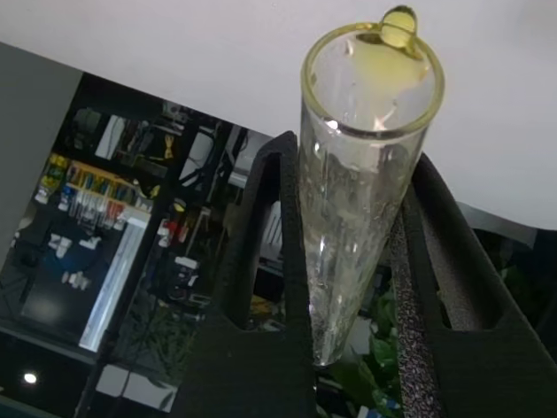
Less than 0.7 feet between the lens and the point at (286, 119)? No.
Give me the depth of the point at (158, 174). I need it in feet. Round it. About 7 feet.
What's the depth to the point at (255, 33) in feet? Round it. About 1 foot.
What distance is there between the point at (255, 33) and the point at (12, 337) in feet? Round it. About 13 feet.
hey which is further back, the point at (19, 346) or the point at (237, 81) The point at (19, 346).
